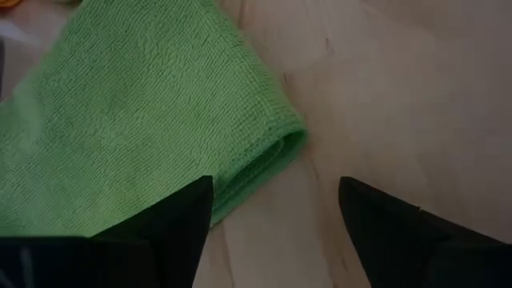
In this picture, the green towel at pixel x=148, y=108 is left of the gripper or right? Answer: left
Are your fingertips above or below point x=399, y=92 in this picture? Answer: below
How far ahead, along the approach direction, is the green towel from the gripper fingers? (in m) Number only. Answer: 0.052
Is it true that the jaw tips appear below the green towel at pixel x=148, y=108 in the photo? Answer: yes
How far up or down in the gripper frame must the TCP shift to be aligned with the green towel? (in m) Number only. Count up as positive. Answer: +0.025
